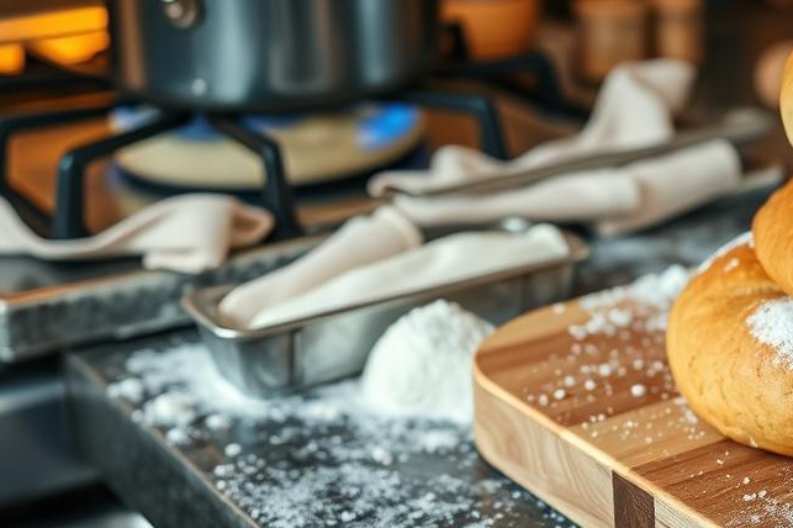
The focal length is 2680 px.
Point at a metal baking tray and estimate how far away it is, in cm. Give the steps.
Position in the image: (360, 323)
Edge pixels: (211, 357), (588, 254)
Span in pixels = √((588 − 211)² + (357 − 254)²) = 391 px
Real span ≈ 19.1 cm
Depth = focal length × real span / span in pixels = 2680 × 19.1 / 391 = 130.9 cm
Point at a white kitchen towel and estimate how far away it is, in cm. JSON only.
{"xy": [9, 235], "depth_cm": 141.4}
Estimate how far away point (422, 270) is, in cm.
135.6
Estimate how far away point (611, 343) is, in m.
1.277
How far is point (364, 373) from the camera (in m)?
1.316
